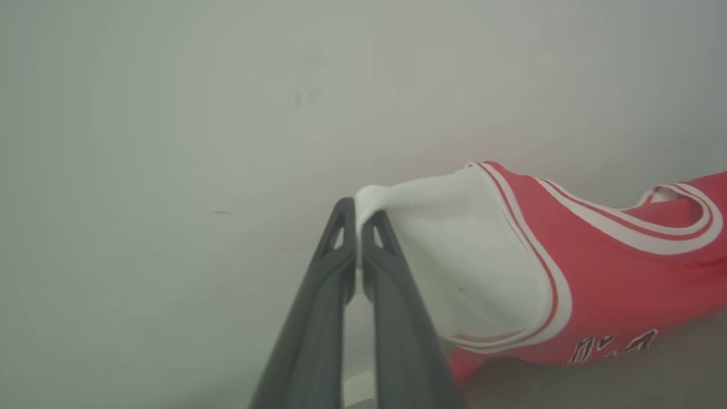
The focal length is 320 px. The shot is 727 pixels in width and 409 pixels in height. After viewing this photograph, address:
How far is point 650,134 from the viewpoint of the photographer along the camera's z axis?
1.202 feet

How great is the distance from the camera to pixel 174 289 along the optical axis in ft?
1.187

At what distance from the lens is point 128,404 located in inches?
16.32

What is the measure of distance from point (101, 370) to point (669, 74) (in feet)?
2.525

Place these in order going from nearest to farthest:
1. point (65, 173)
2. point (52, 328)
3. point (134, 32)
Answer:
point (134, 32) → point (65, 173) → point (52, 328)

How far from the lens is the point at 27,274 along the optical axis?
32.3 cm

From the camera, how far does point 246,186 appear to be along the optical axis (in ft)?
1.035

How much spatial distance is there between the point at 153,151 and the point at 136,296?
17.9 cm

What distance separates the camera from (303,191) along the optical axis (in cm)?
32.8

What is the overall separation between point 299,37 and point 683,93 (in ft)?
1.458

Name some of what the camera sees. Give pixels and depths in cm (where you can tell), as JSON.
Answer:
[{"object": "pale wall", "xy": [214, 90], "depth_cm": 26.9}, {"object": "garment", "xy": [606, 272]}]

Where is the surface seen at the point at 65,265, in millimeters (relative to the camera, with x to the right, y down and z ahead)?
(-309, 64, 325)

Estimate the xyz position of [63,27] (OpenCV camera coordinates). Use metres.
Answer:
(-0.232, -0.137, 0.228)

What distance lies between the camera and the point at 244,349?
42.5cm

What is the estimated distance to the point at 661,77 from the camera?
33.2 cm

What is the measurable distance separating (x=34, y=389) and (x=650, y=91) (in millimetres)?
826

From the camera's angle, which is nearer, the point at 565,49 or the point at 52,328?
the point at 565,49

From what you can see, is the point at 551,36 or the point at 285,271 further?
the point at 285,271
